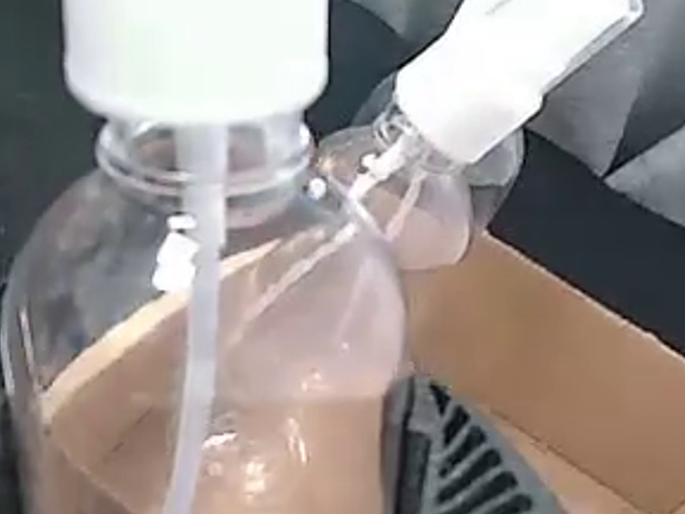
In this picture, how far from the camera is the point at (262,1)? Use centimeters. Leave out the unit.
9.9
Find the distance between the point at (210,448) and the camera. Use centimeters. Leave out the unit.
11.9
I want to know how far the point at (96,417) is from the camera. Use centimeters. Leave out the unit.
11.8
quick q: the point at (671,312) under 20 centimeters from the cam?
No.
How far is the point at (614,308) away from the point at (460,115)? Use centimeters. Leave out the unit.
21.6
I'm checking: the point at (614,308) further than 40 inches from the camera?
No.
